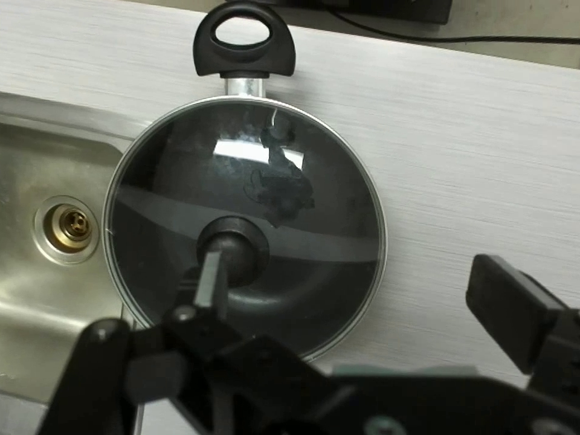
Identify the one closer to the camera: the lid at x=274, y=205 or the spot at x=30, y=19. lid at x=274, y=205
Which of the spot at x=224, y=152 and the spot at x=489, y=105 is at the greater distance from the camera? spot at x=489, y=105
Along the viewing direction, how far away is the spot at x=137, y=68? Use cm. 45.2
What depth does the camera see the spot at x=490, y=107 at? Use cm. 43.3
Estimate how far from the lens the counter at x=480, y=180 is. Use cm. 45.1
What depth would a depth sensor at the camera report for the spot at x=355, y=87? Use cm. 43.8
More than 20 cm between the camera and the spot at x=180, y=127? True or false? true
